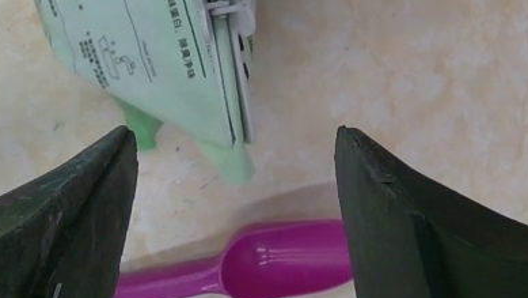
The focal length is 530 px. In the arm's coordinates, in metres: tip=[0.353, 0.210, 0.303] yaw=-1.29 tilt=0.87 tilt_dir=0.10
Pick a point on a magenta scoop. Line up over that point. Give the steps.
Magenta scoop: pixel (270, 261)
Where the gripper would land: (186, 103)
Offset right in the image ≈ 0.085 m
Offset up in the image ≈ -0.140 m
Image right, in the arm's axes = (cos(yaw), sin(yaw)) = (cos(-1.29), sin(-1.29)) = (0.277, -0.961)
Image up, in the arm's axes = (-sin(yaw), cos(yaw)) = (0.961, 0.277)
Move = offset right * image right + offset up * image up = 0.085 * (0.277, -0.961) + (-0.140) * (0.961, 0.277) = (-0.111, -0.120) m
New position = tip + move = (0.353, 0.210) + (-0.111, -0.120) = (0.242, 0.090) m
Distance to move = sqrt((-0.111)^2 + (-0.120)^2) = 0.163 m
Lined up before moving (within 0.02 m)? 0.163 >= 0.02, so no
